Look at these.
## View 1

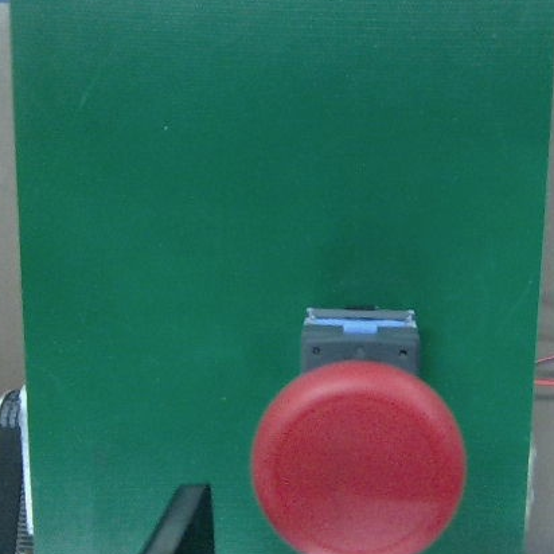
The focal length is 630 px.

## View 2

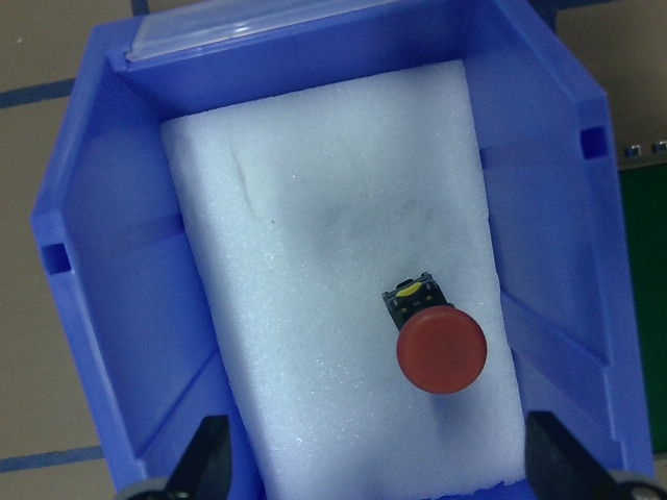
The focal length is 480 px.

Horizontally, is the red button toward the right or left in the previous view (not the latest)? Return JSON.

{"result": "right"}

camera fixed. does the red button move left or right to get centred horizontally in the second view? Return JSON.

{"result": "left"}

